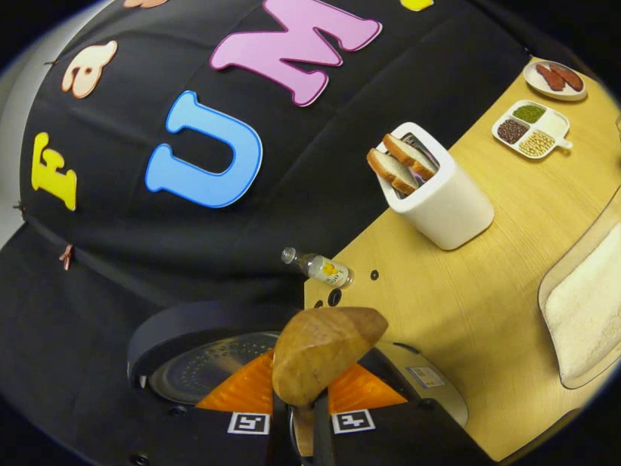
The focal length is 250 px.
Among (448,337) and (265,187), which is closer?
(448,337)

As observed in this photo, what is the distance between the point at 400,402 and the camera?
0.216 ft

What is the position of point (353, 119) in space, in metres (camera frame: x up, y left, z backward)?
(0.313, -0.108, -0.527)

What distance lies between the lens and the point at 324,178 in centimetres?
63.5

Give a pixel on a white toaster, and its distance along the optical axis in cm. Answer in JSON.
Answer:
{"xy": [442, 200], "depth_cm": 29.9}

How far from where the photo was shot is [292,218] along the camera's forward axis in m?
0.69

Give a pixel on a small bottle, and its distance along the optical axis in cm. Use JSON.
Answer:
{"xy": [319, 267], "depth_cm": 57.8}

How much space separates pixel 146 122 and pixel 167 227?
13.66 inches

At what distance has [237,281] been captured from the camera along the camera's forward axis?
710 millimetres

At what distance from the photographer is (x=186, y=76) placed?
413mm

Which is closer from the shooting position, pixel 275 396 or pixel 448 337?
pixel 275 396

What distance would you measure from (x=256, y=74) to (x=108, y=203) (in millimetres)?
582

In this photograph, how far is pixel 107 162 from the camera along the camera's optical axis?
50.0 cm

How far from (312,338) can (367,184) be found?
63.8 cm

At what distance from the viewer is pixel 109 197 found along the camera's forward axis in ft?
1.76

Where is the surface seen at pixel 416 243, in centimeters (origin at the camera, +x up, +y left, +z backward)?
(-2.3, -22.6, -48.4)

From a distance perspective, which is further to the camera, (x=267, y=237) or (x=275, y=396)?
(x=267, y=237)

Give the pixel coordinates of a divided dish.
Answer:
[529, 131]

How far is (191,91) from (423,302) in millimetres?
721

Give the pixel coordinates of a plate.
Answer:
(575, 94)

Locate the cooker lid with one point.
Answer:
[205, 367]

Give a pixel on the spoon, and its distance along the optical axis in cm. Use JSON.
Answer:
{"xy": [322, 352], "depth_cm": 7.5}

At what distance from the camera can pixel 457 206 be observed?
0.30 metres
